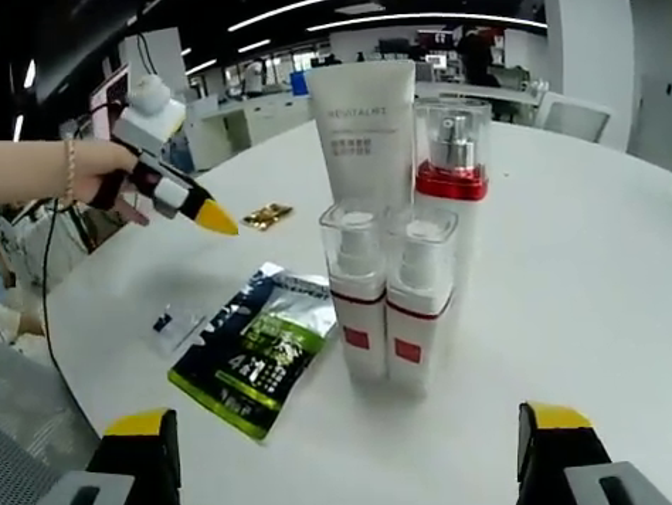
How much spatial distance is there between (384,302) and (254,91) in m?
4.32

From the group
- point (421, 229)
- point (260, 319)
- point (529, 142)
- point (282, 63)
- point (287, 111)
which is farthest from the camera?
point (282, 63)

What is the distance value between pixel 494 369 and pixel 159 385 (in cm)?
27.1

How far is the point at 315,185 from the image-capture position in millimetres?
510

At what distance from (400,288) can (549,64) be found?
3.18 m

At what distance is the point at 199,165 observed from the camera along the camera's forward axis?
3332 mm

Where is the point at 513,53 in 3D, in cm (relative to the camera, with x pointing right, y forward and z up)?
(267.9, 329.7, 320.1)

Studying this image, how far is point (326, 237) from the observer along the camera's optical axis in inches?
5.43

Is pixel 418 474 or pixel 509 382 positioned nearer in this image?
pixel 418 474

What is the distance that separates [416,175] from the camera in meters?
0.15

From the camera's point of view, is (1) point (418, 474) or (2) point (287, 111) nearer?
(1) point (418, 474)

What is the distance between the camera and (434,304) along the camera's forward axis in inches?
4.94

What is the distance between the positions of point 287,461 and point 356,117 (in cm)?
20.5

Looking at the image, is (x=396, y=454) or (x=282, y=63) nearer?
(x=396, y=454)

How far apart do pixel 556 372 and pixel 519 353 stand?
1.35 inches

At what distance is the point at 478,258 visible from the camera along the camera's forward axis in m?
0.28

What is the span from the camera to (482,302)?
9.26 inches

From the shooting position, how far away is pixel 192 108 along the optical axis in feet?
10.00

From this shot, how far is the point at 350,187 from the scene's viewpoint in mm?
171

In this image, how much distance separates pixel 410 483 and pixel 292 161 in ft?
2.14

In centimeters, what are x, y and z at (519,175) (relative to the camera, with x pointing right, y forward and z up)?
(32.8, 45.9, 14.8)

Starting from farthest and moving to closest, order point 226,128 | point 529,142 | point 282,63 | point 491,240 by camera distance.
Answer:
point 282,63 > point 226,128 > point 529,142 > point 491,240

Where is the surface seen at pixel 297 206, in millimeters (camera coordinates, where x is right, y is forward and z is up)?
(-59, 447, 70)
